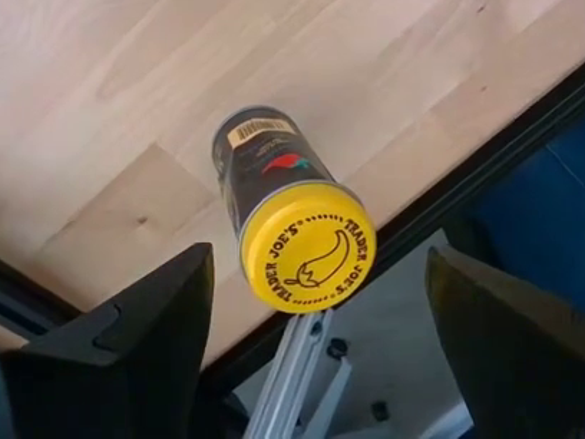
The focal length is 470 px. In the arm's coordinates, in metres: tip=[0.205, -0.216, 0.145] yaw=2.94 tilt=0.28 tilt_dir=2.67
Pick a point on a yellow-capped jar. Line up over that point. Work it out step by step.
Yellow-capped jar: at (286, 211)
Where the gripper would land: (207, 104)
Error right in the picture ≈ 0.008 m
Error up in the picture ≈ -0.010 m
Picture right, in the arm's axes = (cos(yaw), sin(yaw)) = (cos(2.94), sin(2.94)) = (-0.980, 0.200)
Picture up, in the arm's axes = (-sin(yaw), cos(yaw)) = (-0.200, -0.980)
Move = error right × picture right + error up × picture up = 0.008 × (-0.980, 0.200) + (-0.010) × (-0.200, -0.980) = (-0.006, 0.011) m
Goal = tip + move = (0.205, -0.216) + (-0.006, 0.011) = (0.199, -0.205) m
Distance to move = √((-0.006)² + 0.011²) = 0.013 m
Already lined up (within 0.02 m)? 0.013 < 0.02, so yes
